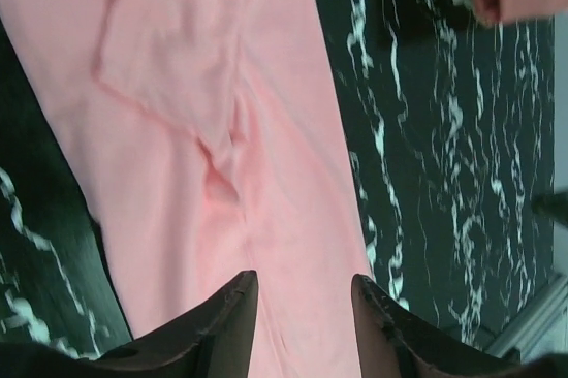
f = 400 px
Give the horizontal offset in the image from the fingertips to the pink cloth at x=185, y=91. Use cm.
left: 7.6
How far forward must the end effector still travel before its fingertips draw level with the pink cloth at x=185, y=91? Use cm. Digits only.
14.4
